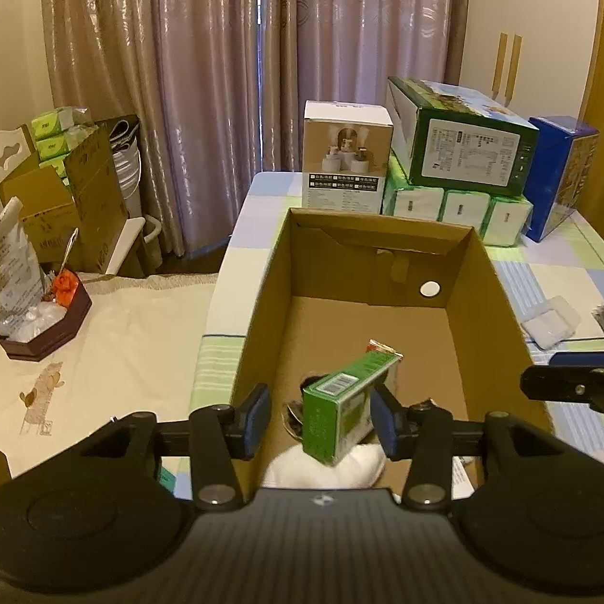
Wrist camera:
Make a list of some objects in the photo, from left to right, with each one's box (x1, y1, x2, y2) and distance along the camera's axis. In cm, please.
white plastic bag: [9, 302, 67, 343], 68.9 cm
green tissue pack: [31, 106, 92, 141], 84.0 cm
open cardboard box: [232, 210, 550, 496], 44.7 cm
white cloth: [262, 444, 385, 489], 26.0 cm
white product box: [302, 101, 393, 213], 50.4 cm
blue box: [523, 116, 599, 242], 47.2 cm

